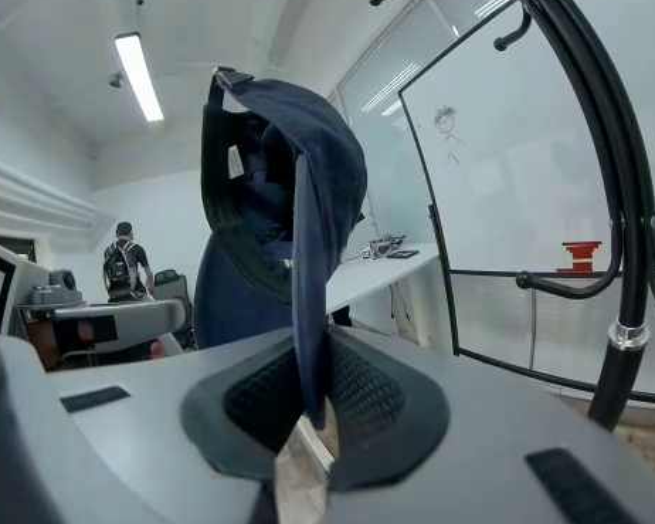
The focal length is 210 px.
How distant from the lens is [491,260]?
2.349 ft

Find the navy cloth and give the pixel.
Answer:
[282,195]

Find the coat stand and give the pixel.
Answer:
[606,179]

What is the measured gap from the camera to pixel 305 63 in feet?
5.914

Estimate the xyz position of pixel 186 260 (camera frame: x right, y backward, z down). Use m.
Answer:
(-2.296, -3.153, 0.041)

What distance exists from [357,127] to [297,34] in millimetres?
1684

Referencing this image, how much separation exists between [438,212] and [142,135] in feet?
14.221

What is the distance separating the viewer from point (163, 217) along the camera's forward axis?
2941 millimetres

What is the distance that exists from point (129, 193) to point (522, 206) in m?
4.526

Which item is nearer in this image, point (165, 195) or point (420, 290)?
point (420, 290)

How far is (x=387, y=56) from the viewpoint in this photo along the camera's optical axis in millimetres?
1053

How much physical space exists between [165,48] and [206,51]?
0.495 metres

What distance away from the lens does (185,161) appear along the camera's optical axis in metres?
2.915

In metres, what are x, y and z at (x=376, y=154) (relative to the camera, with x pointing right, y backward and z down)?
(0.389, -1.513, -0.831)

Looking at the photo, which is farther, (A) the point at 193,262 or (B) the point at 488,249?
(A) the point at 193,262

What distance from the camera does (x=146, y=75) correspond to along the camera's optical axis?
116.2cm

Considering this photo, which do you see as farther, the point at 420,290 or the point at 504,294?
the point at 420,290

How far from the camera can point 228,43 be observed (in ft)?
5.151

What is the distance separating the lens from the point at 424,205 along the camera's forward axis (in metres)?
1.282
